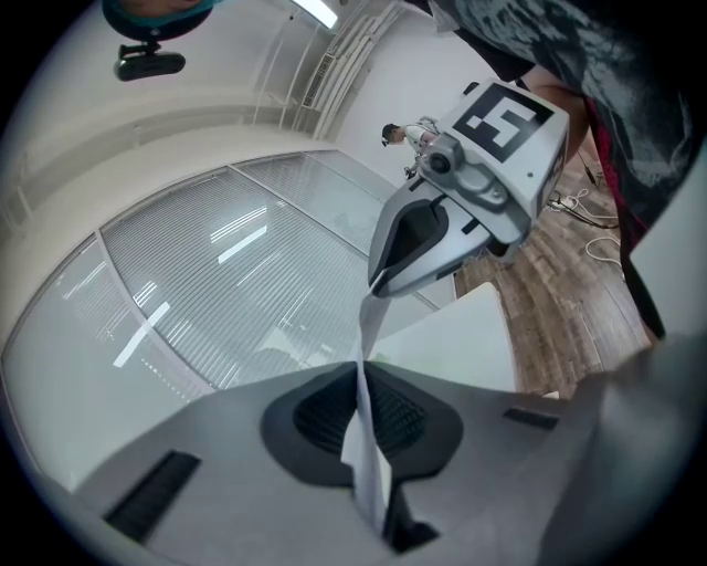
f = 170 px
In camera coordinates, pixel (346, 339) has a depth of 681 mm.
The camera sees pixel (443, 234) at a depth of 122 mm.
Measured point to point, pixel (443, 234) and pixel (345, 150) are 3112 mm apart.
The 3D distance between pixel (393, 202) and pixel (346, 339) comes to 629 mm.
The depth of pixel (301, 261) is 778 mm.
Comparing pixel (214, 354) with pixel (245, 203), the nearer to the camera is pixel (214, 354).
Of pixel (345, 150) and pixel (393, 202), the more remote from the camera is pixel (345, 150).
Pixel (301, 261) lies at a distance from pixel (214, 354) of about 525 mm.
